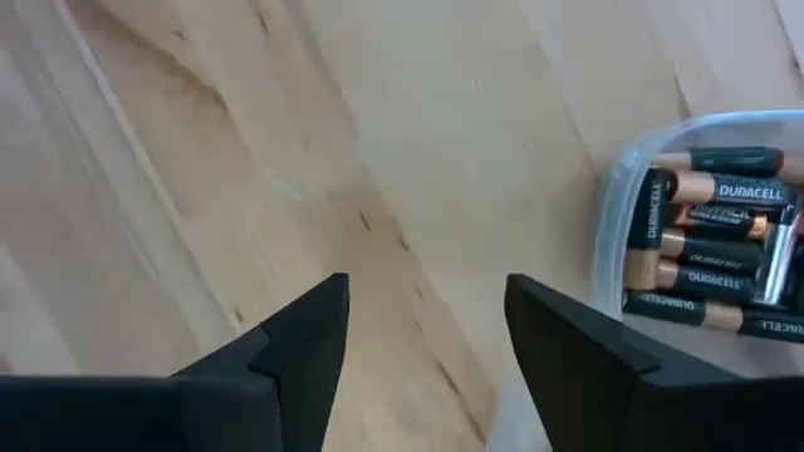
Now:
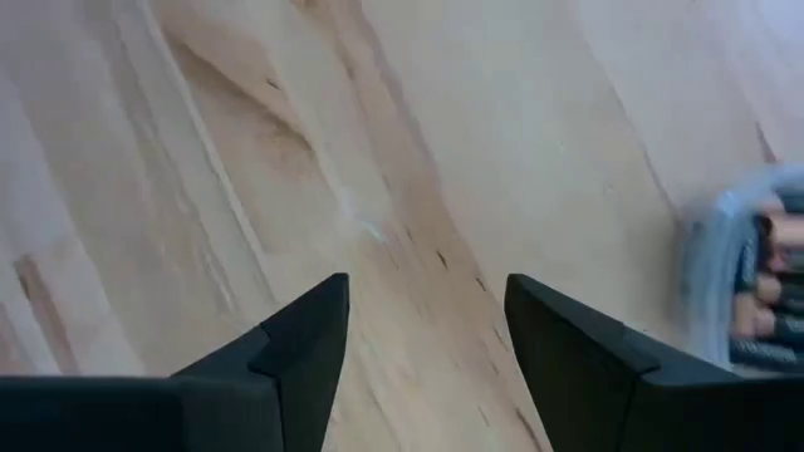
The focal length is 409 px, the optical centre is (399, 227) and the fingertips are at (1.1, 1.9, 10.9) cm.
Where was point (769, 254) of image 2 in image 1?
[677, 208]
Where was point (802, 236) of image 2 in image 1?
[704, 192]
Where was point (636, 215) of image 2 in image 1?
[554, 171]
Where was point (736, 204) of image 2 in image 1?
[641, 159]
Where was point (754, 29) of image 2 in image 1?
out of view
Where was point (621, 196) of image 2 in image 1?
[541, 152]
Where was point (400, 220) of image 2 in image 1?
[319, 181]
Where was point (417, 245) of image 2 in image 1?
[338, 207]
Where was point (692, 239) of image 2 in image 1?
[608, 194]
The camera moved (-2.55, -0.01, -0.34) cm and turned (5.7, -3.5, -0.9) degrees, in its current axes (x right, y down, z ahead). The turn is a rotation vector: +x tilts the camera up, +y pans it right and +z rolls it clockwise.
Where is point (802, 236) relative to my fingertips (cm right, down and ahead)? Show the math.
In image 1: (704, 192)
Lens distortion: small
Without the rotation = (704, 192) rotated by (-5.7, 3.5, 0.9) degrees = (744, 237)
Shift in x = 744 - 802 = -58 px
Pixels from centre = 744 - 399 = 345 px
Depth = (focal length * move right - pixels from centre * move ahead) / shift = (409 * (-2.55) - 345 * (-0.34)) / (-58) = (-1042.95 - (-117.3)) / (-58) = -925.65 / (-58) = 16.0 cm
Right of the camera = (x - centre x) * depth / focal length = (802 - 399) * 16.0 / 409 = 15.8 cm
Down from the camera = (y - centre y) * depth / focal length = (236 - 227) * 16.0 / 409 = 0.4 cm
Offset = (right, down, depth) - fingertips = (15.8, 0.4, 16.0) - (1.1, 1.9, 10.9) = (14.7, -1.5, 5.1) cm
Is that point where the fingertips would close? no
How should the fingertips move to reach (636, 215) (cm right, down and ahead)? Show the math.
In image 1: (554, 171)
Lens distortion: small
Without the rotation = (554, 171) rotated by (-5.7, 3.5, 0.9) degrees = (582, 214)
Shift in x = 582 - 636 = -54 px
Pixels from centre = 582 - 399 = 183 px
Depth = (focal length * move right - pixels from centre * move ahead) / shift = (409 * (-2.55) - 183 * (-0.34)) / (-54) = (-1042.95 - (-62.22)) / (-54) = -980.73 / (-54) = 18.2 cm
Right of the camera = (x - centre x) * depth / focal length = (636 - 399) * 18.2 / 409 = 10.5 cm
Down from the camera = (y - centre y) * depth / focal length = (215 - 227) * 18.2 / 409 = -0.5 cm
Offset = (right, down, depth) - fingertips = (10.5, -0.5, 18.2) - (1.1, 1.9, 10.9) = (9.4, -2.4, 7.3) cm
Is that point where the fingertips would close? no
